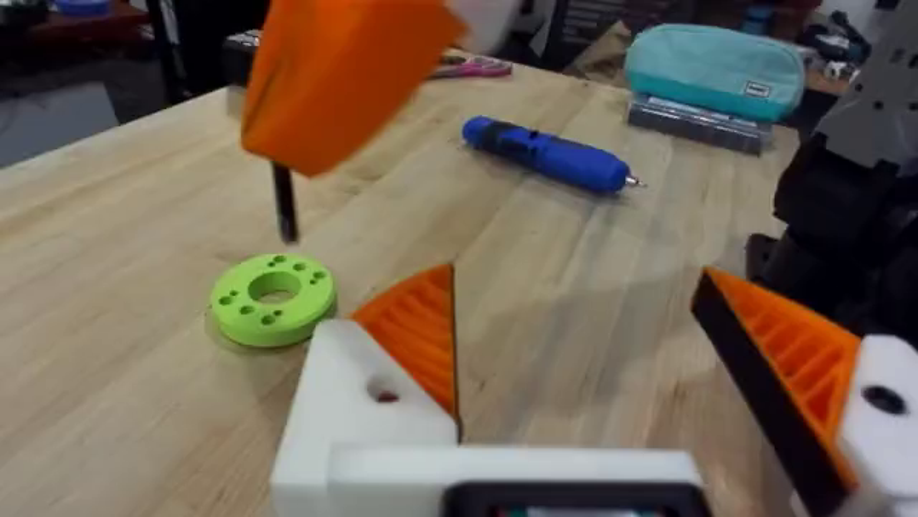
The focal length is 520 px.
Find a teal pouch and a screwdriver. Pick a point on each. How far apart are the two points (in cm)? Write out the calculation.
Teal pouch: at (725, 71), depth: about 74.2 cm
Screwdriver: at (571, 162), depth: about 58.2 cm
Offset in the image plane: about 30.1 cm
Depth offset = 74.2 - 58.2 = 16.0 cm
Total distance = sqrt(offset in the image plane^2 + depth offset^2) = sqrt(30.1^2 + 16.0^2) = 34.1 cm
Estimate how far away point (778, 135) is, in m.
0.796
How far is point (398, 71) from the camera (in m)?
0.102
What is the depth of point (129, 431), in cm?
31.0
